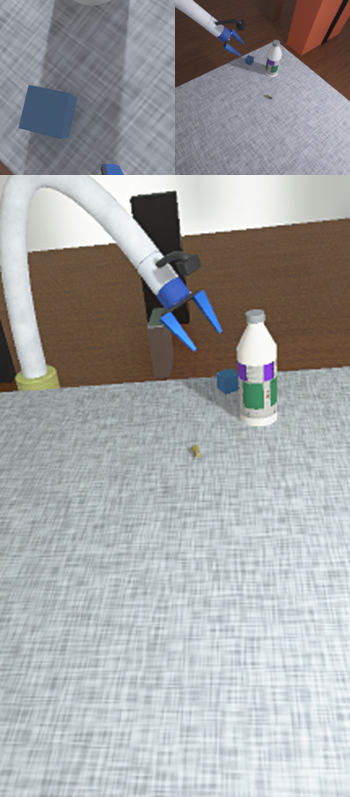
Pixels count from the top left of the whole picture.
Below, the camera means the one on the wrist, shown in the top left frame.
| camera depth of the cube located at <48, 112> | 21 centimeters |
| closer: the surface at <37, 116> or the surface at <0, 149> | The surface at <37, 116> |
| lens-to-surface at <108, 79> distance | 24 centimeters |
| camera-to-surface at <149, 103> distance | 24 centimeters |
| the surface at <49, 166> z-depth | 24 centimeters |
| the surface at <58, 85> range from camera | 25 centimeters |
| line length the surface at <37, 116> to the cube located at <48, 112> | 1 centimeter |
